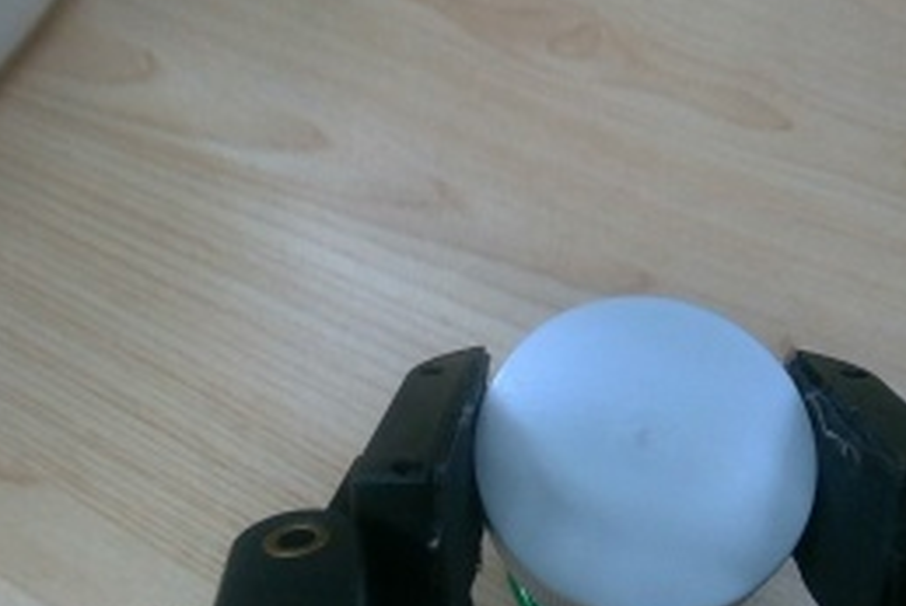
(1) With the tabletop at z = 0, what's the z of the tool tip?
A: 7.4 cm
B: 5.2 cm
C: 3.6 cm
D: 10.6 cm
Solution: C
